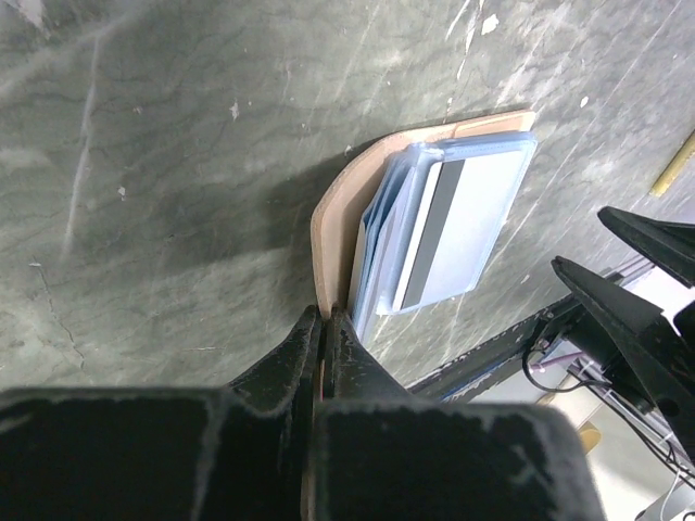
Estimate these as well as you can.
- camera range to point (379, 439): 3.2 centimetres.
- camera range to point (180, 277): 14.4 centimetres.
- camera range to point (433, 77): 15.9 centimetres.
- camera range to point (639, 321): 20.6 centimetres.
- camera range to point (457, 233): 20.7 centimetres.
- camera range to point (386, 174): 16.3 centimetres.
